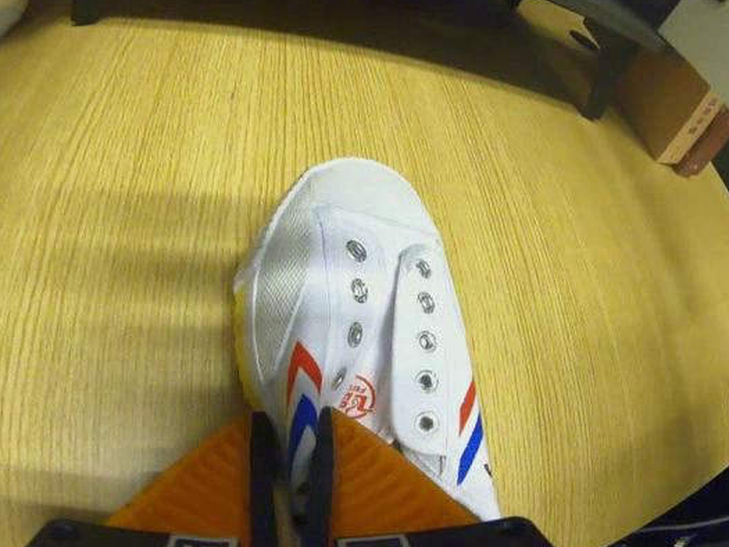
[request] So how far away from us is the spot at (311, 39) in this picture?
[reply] ~28.6 cm
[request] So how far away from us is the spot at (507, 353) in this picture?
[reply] ~21.6 cm
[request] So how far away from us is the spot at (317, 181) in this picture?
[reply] ~18.2 cm
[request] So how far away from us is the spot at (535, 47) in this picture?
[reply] ~42.1 cm
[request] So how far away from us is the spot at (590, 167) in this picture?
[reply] ~32.8 cm
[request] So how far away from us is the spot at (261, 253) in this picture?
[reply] ~16.8 cm
